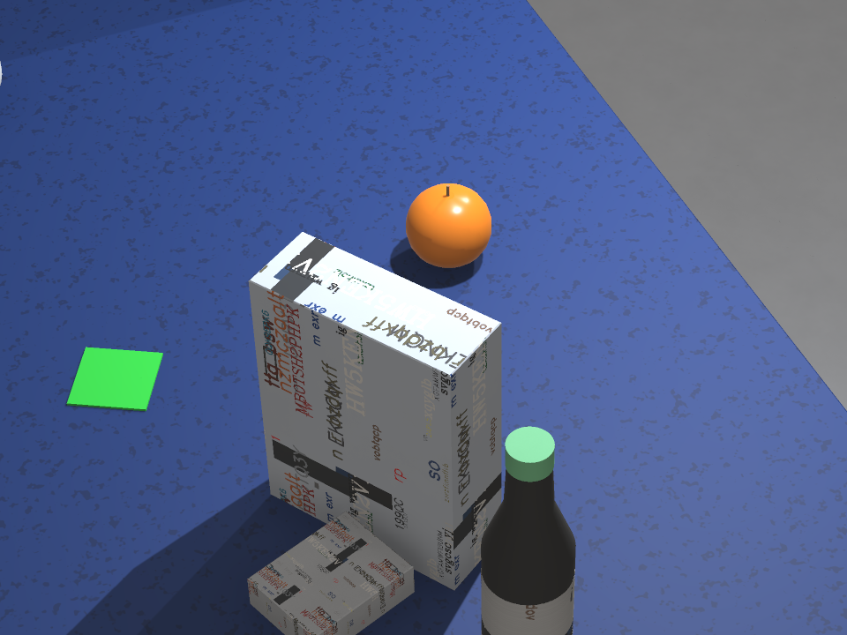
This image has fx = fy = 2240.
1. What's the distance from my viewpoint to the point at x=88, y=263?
Roughly 1.82 m.
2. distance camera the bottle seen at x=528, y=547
Roughly 1.38 m.
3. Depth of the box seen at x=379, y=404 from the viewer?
Roughly 1.48 m.
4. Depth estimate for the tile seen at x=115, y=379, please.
Roughly 1.72 m.
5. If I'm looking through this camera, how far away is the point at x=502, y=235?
Roughly 1.84 m.
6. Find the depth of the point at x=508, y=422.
Roughly 1.68 m.
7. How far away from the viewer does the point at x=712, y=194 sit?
Roughly 3.03 m.
